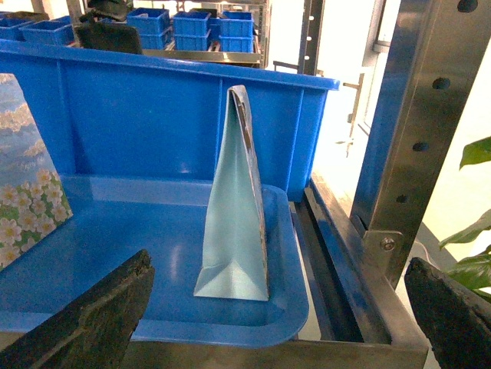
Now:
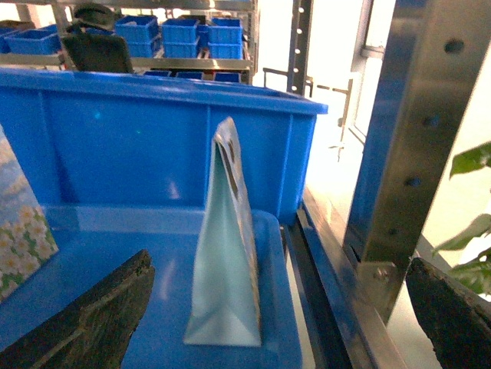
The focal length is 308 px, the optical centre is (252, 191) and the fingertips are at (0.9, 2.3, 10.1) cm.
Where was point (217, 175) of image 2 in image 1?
[231, 128]
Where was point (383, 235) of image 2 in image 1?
[390, 205]
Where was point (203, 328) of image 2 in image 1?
[213, 281]
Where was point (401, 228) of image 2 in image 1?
[408, 196]
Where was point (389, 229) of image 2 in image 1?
[396, 197]
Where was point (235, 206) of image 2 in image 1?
[247, 160]
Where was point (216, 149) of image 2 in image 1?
[230, 99]
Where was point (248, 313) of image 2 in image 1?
[257, 268]
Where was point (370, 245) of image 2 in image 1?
[377, 214]
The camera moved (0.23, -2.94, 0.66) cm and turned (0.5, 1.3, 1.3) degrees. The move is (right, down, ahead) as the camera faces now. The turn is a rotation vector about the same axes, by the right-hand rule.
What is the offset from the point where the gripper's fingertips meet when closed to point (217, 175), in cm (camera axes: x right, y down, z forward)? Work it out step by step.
In image 1: (231, 128)
Lens distortion: small
With the camera's turn undone = (231, 128) rotated by (-0.5, -1.3, -1.3) degrees = (223, 131)
Parallax in y = 131 - 175 = -44 px
Pixels from centre = 131 - 191 = -60 px
Depth = (focal length * move down - pixels from centre * move ahead) / parallax = (308 * (-2.94) - (-60) * 0.66) / (-44) = (-905.52 - (-39.6)) / (-44) = -865.92 / (-44) = 19.7 cm
Right of the camera = (x - centre x) * depth / focal length = (217 - 252) * 19.7 / 308 = -2.2 cm
Down from the camera = (y - centre y) * depth / focal length = (175 - 191) * 19.7 / 308 = -1.0 cm
From the fingertips = (right, down, depth) - fingertips = (-2.2, -1.0, 19.7) - (0.9, 2.3, 10.1) = (-3.1, -3.3, 9.6) cm
Between the fingers? no
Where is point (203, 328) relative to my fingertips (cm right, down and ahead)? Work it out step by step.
In image 1: (213, 281)
Lens distortion: small
With the camera's turn undone = (213, 281) rotated by (-0.5, -1.3, -1.3) degrees = (208, 285)
Parallax in y = 285 - 328 = -43 px
Pixels from centre = 285 - 191 = 94 px
Depth = (focal length * move down - pixels from centre * move ahead) / parallax = (308 * (-2.94) - 94 * 0.66) / (-43) = (-905.52 - 62.04) / (-43) = -967.56 / (-43) = 22.5 cm
Right of the camera = (x - centre x) * depth / focal length = (203 - 252) * 22.5 / 308 = -3.6 cm
Down from the camera = (y - centre y) * depth / focal length = (328 - 191) * 22.5 / 308 = 10.0 cm
From the fingertips = (right, down, depth) - fingertips = (-3.6, 10.0, 22.5) - (0.9, 2.3, 10.1) = (-4.5, 7.7, 12.4) cm
Between the fingers? no
